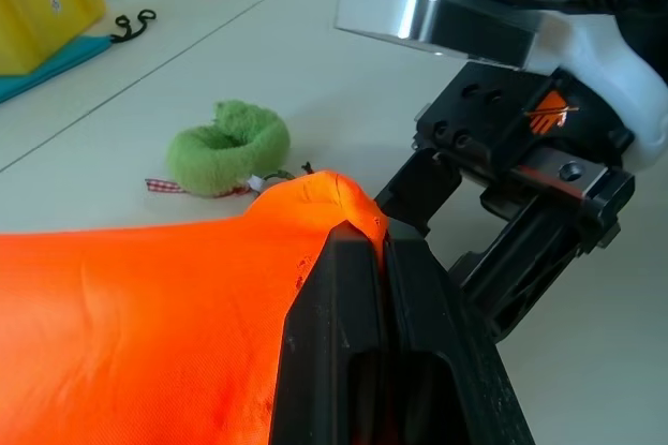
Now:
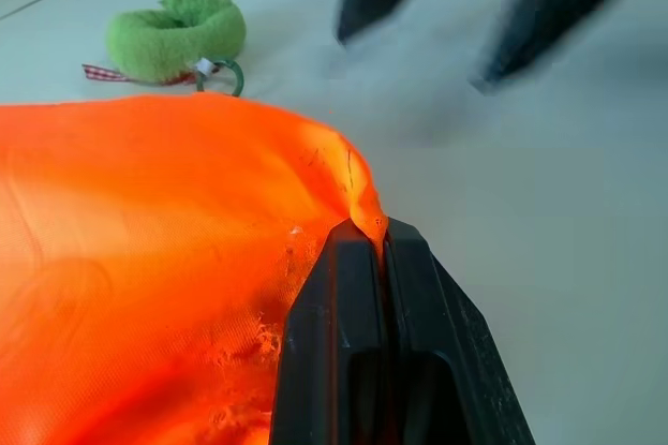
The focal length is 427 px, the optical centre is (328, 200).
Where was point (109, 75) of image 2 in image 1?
[168, 186]
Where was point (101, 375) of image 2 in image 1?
out of view
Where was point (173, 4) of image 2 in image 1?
[225, 123]
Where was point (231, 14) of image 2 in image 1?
[277, 129]
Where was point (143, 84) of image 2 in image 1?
[199, 196]
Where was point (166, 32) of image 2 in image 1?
[221, 153]
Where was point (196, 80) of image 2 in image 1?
[247, 193]
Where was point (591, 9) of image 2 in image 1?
moved
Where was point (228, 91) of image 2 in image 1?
hidden
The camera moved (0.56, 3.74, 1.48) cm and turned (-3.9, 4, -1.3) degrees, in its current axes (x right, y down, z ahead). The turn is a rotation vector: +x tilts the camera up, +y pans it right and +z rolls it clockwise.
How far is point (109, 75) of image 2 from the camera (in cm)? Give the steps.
Same point in image 1: (168, 186)
Lens distortion: small
Corrected for the turn = (168, 186) rotated by (3.9, -4, 1.3) degrees = (133, 152)
Shift in y = 152 - 75 = 77 px
Pixels from centre = 152 - 200 = -48 px
Depth = (focal length * move down - pixels from centre * move ahead) / shift = (427 * 3.74 - (-48) * 1.48) / 77 = (1596.98 - (-71.04)) / 77 = 1668.02 / 77 = 21.7 cm
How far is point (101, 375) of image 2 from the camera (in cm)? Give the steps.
Same point in image 1: out of view, so can't triangulate
Estimated depth ~ 8.6 cm
